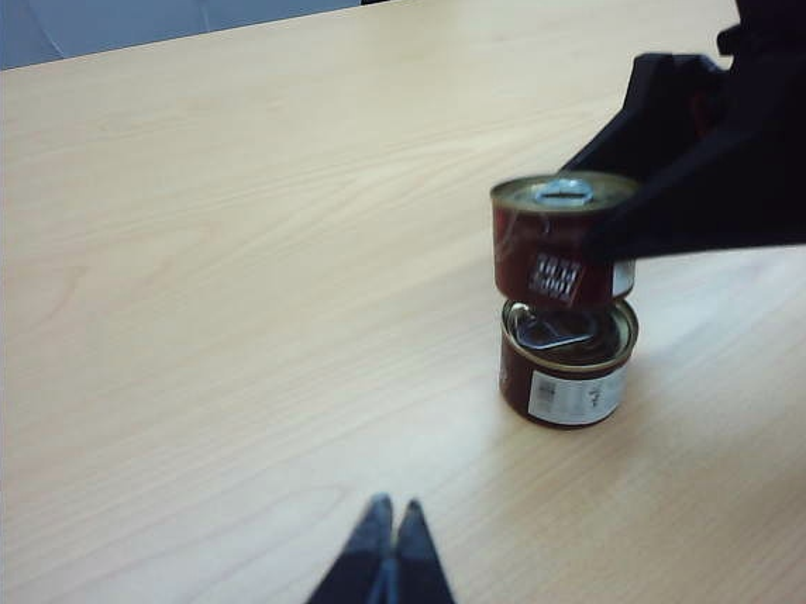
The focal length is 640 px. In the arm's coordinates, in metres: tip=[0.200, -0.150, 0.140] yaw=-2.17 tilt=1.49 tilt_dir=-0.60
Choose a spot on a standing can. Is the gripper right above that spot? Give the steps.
Standing can: pixel (568, 366)
Spot straight below the gripper: below the image
Error right in the image ~ 0.045 m
Error up in the image ~ 0.122 m
Image right, in the arm's axes = (cos(yaw), sin(yaw)) = (cos(-2.17), sin(-2.17)) = (-0.564, -0.826)
Image up, in the arm's axes = (-sin(yaw), cos(yaw)) = (0.826, -0.564)
Move = error right * image right + error up * image up = 0.045 * (-0.564, -0.826) + 0.122 * (0.826, -0.564) = (0.075, -0.106) m
New position = tip + move = (0.200, -0.150) + (0.075, -0.106) = (0.275, -0.256) m
Distance to move = sqrt(0.075**2 + (-0.106)**2) = 0.130 m
Lined up (within 0.02 m)? 0.130 >= 0.02, so no
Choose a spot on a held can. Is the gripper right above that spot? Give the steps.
Held can: pixel (555, 245)
Spot straight below the gripper: below the image
Error right in the image ~ 0.039 m
Error up in the image ~ 0.129 m
Image right, in the arm's axes = (cos(yaw), sin(yaw)) = (cos(-2.17), sin(-2.17)) = (-0.564, -0.826)
Image up, in the arm's axes = (-sin(yaw), cos(yaw)) = (0.826, -0.564)
Move = error right * image right + error up * image up = 0.039 * (-0.564, -0.826) + 0.129 * (0.826, -0.564) = (0.085, -0.105) m
New position = tip + move = (0.200, -0.150) + (0.085, -0.105) = (0.285, -0.255) m
Distance to move = sqrt(0.085**2 + (-0.105)**2) = 0.135 m
Lined up (within 0.02 m)? 0.135 >= 0.02, so no
